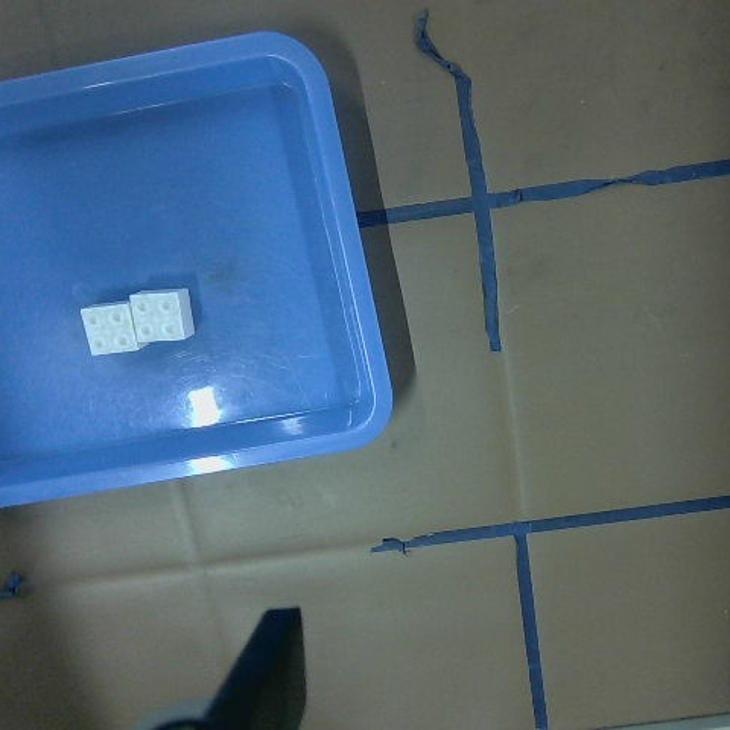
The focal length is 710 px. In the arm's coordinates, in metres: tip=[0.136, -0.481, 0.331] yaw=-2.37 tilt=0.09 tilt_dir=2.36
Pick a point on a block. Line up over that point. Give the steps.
Block: at (163, 312)
Where the gripper would land: (479, 350)
Offset right in the image ≈ -0.207 m
Offset up in the image ≈ 0.034 m
Image right, in the arm's axes = (cos(yaw), sin(yaw)) = (cos(-2.37), sin(-2.37)) = (-0.717, -0.697)
Image up, in the arm's axes = (-sin(yaw), cos(yaw)) = (0.697, -0.717)
Move = offset right × image right + offset up × image up = -0.207 × (-0.717, -0.697) + 0.034 × (0.697, -0.717) = (0.172, 0.120) m
Goal = tip + move = (0.136, -0.481) + (0.172, 0.120) = (0.308, -0.361) m
Distance to move = √(0.172² + 0.120²) = 0.210 m
Lined up already (within 0.02 m)? 0.210 ≥ 0.02, so no
